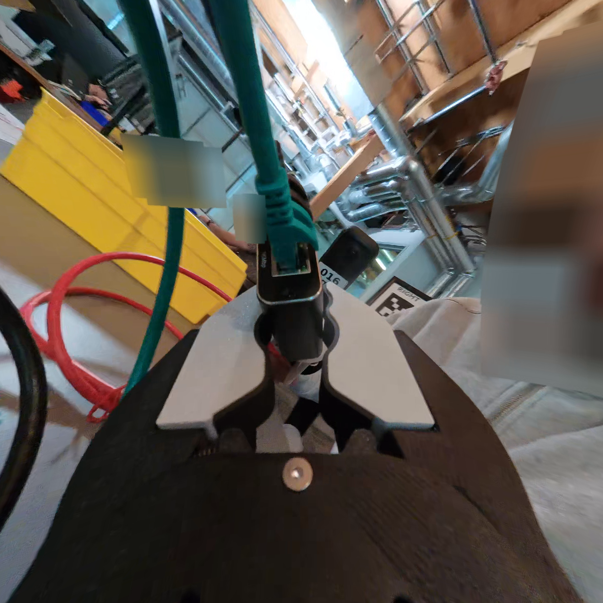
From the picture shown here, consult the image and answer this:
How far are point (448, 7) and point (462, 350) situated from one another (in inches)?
127.47

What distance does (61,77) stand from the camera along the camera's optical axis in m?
2.547

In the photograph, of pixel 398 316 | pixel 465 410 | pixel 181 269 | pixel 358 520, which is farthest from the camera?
pixel 398 316

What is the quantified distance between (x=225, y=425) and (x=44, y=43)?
4978 mm

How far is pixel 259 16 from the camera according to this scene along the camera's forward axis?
3.260 metres

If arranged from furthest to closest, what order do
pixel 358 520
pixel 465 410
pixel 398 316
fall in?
1. pixel 398 316
2. pixel 465 410
3. pixel 358 520

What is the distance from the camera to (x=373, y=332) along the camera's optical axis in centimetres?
9.1

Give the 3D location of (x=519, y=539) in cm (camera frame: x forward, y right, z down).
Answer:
(4.5, 3.9, 4.2)

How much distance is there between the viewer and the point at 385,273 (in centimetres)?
338.8

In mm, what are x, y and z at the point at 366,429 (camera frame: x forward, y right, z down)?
(65, 17, 33)

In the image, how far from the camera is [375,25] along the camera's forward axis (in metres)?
2.596

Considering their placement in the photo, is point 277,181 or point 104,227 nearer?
point 277,181

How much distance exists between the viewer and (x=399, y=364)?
7.9 centimetres

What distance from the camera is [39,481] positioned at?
0.338ft

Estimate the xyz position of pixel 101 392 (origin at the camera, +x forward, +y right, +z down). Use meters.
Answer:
(0.144, -0.114, 0.052)

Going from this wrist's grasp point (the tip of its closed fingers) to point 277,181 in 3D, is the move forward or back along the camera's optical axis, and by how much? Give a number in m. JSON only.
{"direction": "back", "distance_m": 0.077}

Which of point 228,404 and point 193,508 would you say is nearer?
point 193,508

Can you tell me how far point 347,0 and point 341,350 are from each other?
388.6 cm

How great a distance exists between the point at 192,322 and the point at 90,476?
1.030 ft

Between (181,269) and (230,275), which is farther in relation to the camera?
(230,275)

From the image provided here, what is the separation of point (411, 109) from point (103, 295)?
349.4 cm

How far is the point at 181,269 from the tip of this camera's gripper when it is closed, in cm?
18.5

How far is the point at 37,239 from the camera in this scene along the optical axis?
23.4cm

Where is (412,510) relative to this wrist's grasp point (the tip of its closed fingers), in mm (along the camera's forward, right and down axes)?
(-99, 21, 47)

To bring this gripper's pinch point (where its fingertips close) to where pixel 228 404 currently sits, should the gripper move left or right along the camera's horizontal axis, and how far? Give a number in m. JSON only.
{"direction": "left", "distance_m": 0.018}

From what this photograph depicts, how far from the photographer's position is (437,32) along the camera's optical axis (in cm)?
225.7

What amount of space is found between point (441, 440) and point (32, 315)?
0.231 m
